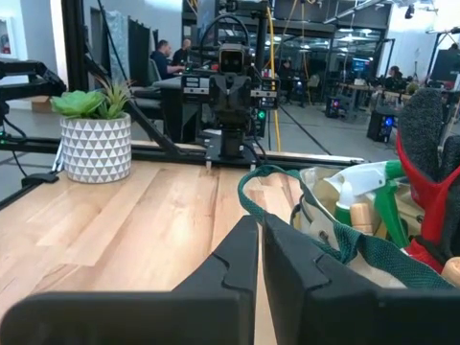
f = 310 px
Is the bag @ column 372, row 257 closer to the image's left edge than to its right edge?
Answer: no
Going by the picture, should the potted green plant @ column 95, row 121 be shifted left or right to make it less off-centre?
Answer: right
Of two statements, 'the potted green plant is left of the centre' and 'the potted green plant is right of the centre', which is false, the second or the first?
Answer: the second
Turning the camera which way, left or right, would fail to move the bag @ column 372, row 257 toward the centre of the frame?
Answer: left
